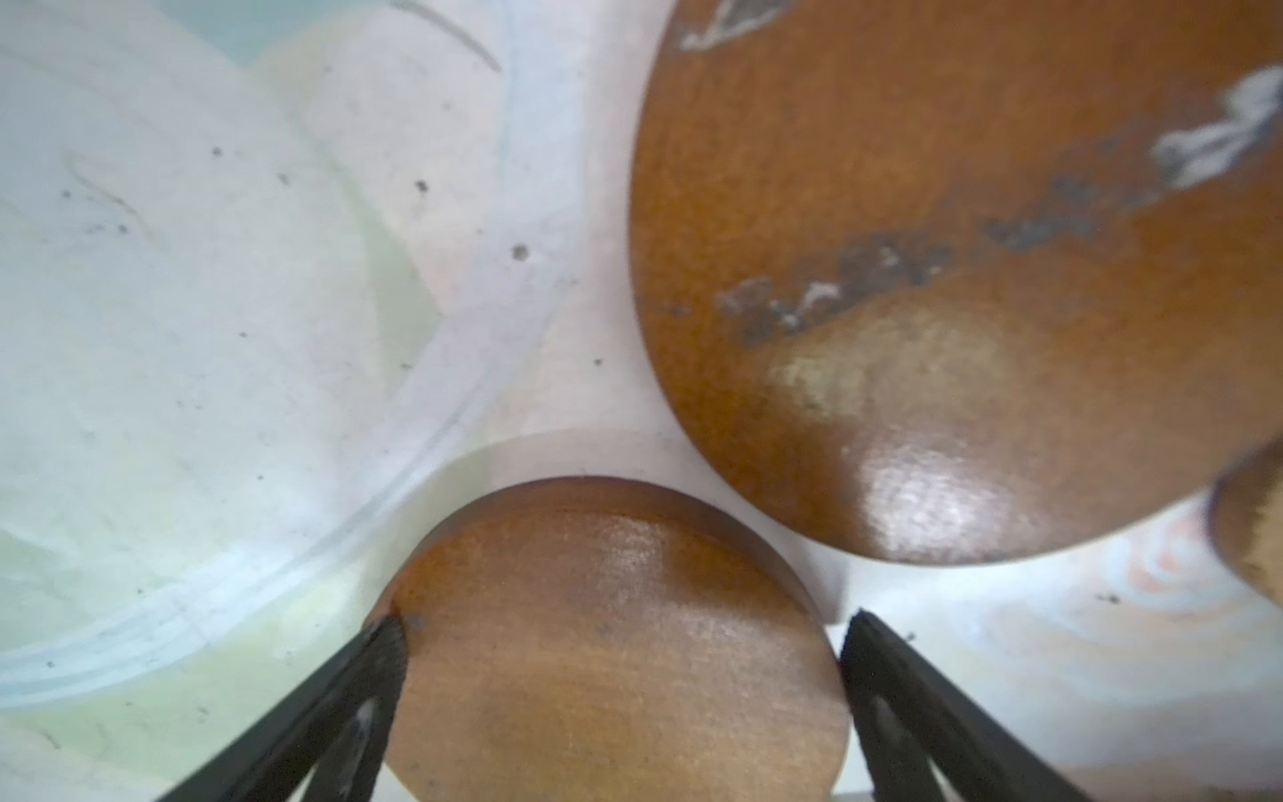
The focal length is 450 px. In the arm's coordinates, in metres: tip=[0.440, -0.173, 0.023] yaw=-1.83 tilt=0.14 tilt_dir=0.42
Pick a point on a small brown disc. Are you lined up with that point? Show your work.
Small brown disc: pixel (617, 666)
Spot straight below the gripper: (628, 642)
Gap right in the picture: about -0.002 m
Gap up in the picture: about -0.001 m
Picture right, in the arm's axes = (cos(yaw), sin(yaw)) = (cos(-1.83), sin(-1.83)) = (-0.256, -0.967)
Picture up, in the arm's axes = (-sin(yaw), cos(yaw)) = (0.967, -0.256)
Move = gap right * picture right + gap up * picture up = -0.002 * (-0.256, -0.967) + (-0.001) * (0.967, -0.256) = (0.000, 0.002) m
New position = tip + move = (0.440, -0.173) + (0.000, 0.002) = (0.440, -0.171) m
Length of the move = sqrt(0.000^2 + 0.002^2) = 0.002 m
Lined up (within 0.02 m)? 0.002 < 0.02, so yes
